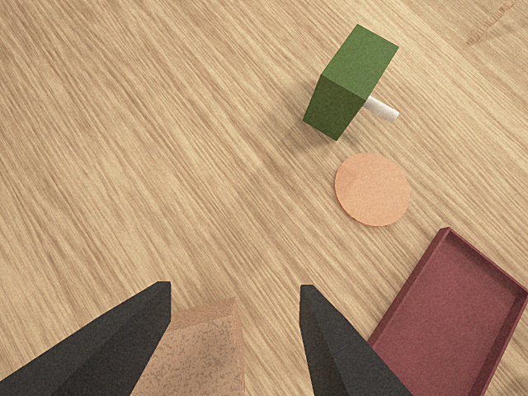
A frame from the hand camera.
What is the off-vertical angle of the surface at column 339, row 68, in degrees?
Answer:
90 degrees
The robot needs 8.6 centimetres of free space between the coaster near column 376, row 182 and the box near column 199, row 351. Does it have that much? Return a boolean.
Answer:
True
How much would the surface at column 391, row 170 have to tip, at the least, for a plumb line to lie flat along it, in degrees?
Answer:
90 degrees
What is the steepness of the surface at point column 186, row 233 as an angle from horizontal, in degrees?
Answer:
0 degrees
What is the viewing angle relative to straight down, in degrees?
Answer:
17 degrees
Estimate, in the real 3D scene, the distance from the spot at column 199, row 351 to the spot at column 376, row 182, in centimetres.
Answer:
24.3 centimetres
